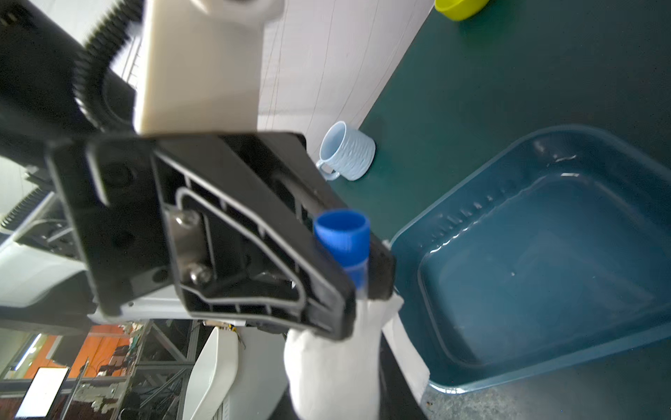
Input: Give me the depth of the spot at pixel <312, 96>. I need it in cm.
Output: 56.4 cm
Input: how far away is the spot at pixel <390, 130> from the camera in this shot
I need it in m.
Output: 0.499 m
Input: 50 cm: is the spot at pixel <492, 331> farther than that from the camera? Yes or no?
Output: no
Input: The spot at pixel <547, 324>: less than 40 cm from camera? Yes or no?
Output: yes
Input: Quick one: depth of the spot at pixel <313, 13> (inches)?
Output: 19.0 in
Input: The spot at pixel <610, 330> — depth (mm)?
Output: 183 mm
